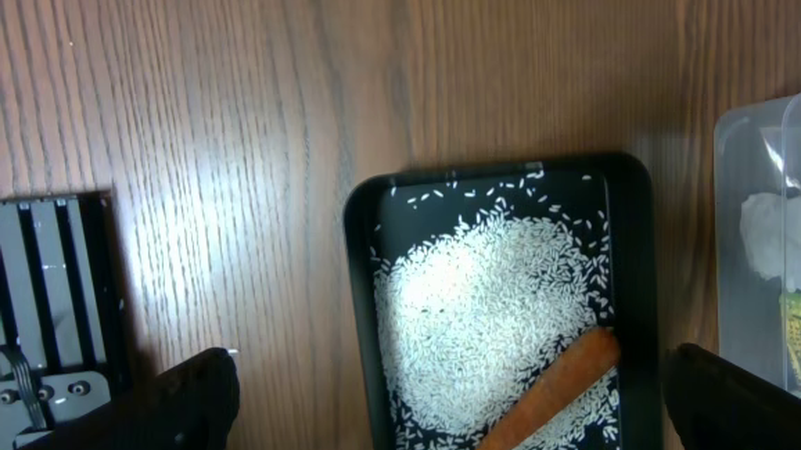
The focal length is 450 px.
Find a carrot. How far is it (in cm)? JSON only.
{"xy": [589, 356], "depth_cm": 30.0}
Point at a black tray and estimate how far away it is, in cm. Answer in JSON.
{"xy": [617, 189], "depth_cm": 30.4}
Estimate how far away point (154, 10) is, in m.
0.271
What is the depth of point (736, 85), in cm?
31.6
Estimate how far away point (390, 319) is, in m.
0.306
